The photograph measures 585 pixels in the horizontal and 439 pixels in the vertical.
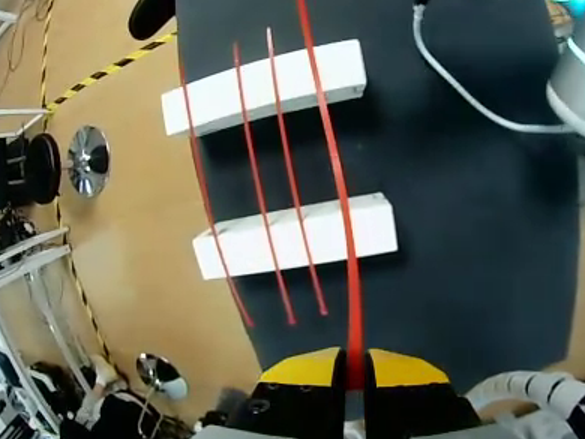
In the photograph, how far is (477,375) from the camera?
53.5cm

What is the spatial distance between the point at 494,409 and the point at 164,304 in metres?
2.01

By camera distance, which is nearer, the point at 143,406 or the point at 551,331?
the point at 551,331

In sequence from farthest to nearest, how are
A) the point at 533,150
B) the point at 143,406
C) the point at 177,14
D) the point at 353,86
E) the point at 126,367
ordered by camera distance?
the point at 126,367, the point at 143,406, the point at 177,14, the point at 533,150, the point at 353,86

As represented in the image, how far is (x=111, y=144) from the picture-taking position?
1.42 metres

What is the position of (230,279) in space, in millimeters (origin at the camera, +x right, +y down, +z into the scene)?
(-91, 85, 447)

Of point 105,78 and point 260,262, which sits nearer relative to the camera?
point 260,262

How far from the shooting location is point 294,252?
42.0cm

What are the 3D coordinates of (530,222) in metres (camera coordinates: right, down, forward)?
(0.420, 0.007, 0.453)

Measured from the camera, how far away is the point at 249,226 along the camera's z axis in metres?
0.45

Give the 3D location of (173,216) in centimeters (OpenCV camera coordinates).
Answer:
(-56.7, -1.2, 143.0)

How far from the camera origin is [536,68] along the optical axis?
0.39 metres

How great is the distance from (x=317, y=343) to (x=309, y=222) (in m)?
0.28

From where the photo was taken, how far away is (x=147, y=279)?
1.55m

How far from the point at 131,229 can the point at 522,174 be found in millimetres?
1633

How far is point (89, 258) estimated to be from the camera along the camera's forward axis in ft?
5.29

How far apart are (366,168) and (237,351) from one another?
1.37m

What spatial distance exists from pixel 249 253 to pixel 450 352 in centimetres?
43.6

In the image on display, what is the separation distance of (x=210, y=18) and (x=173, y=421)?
91.19 inches

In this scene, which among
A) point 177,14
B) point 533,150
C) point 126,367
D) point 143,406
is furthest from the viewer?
point 126,367

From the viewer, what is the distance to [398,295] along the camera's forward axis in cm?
52.5

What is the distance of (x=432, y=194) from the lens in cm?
47.7

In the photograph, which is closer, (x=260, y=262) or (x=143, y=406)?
(x=260, y=262)
